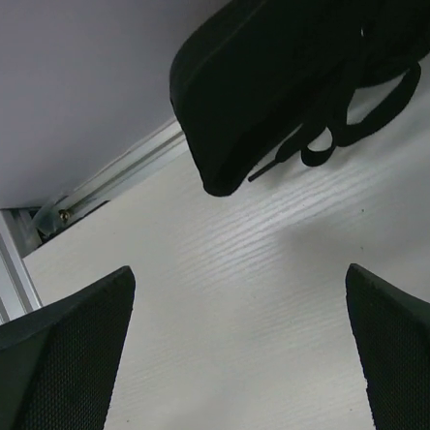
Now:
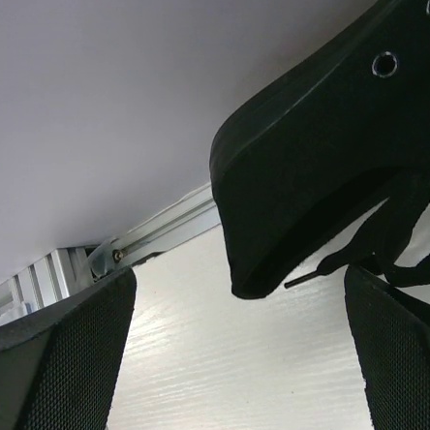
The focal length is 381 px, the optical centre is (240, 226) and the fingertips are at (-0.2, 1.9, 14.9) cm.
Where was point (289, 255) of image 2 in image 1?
[245, 155]
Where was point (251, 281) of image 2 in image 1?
[218, 178]
